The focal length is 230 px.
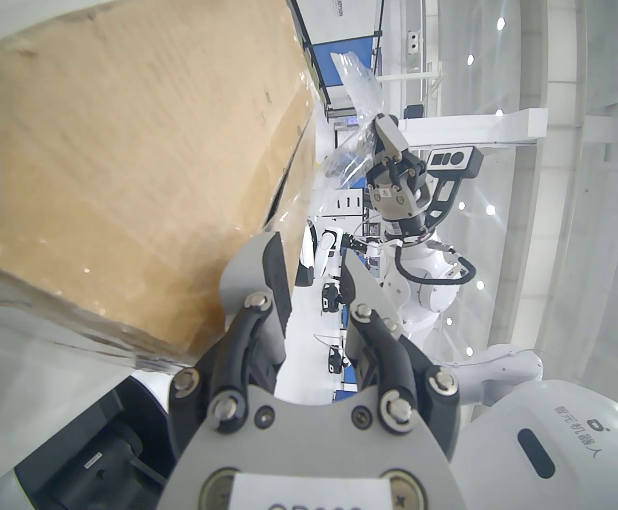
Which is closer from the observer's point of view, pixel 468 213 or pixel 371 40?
pixel 371 40

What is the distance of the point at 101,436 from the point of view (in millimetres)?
509

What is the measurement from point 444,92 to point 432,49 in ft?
3.245

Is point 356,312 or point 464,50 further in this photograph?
point 464,50

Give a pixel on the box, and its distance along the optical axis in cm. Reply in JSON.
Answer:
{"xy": [145, 169], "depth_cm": 7.6}

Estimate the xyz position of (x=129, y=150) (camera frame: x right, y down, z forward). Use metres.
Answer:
(-0.060, -0.033, 0.071)

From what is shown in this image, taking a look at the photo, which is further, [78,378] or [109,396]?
[109,396]

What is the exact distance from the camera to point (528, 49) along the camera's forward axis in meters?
3.736

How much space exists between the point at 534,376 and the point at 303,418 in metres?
0.572

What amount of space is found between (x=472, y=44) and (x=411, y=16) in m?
1.480

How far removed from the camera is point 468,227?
6.073 m

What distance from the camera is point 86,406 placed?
0.631 feet

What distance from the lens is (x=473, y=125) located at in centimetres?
453.0

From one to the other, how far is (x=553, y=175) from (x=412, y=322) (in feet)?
19.258

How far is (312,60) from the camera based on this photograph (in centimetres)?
338.9

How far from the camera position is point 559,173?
3973 millimetres

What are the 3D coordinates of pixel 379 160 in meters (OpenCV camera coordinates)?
(0.079, -0.116, 0.283)

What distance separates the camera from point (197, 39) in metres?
0.100
